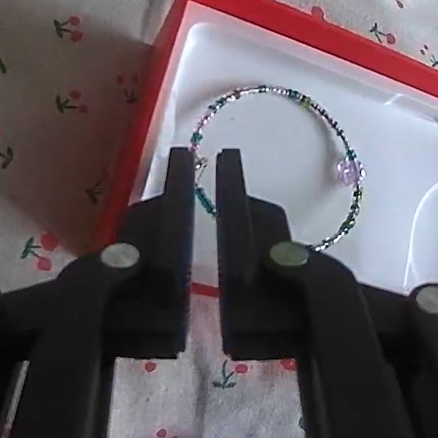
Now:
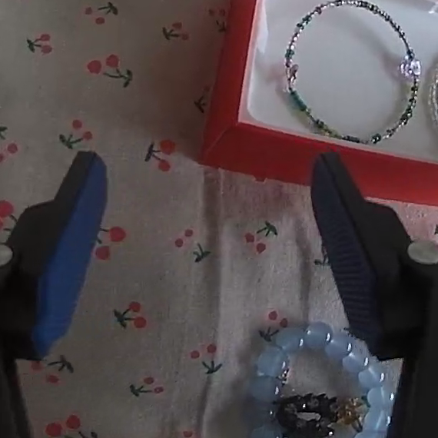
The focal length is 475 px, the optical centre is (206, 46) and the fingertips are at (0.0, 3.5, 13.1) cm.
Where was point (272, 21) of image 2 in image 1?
[182, 103]
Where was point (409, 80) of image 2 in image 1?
[348, 184]
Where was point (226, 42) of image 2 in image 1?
[133, 118]
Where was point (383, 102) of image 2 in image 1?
[312, 208]
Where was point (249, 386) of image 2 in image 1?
out of view
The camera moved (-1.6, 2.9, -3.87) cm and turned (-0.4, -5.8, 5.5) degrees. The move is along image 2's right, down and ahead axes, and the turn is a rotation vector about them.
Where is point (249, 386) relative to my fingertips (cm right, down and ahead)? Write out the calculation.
In image 1: out of view, so can't triangulate
Depth by eye: about 14.4 cm
Right of the camera: about 1.7 cm
Down from the camera: about 12.8 cm
Offset = (right, down, depth) - fingertips = (1.7, 12.8, 14.4) - (0.0, 3.5, 13.1) = (1.7, 9.3, 1.3) cm
Between the fingers? no
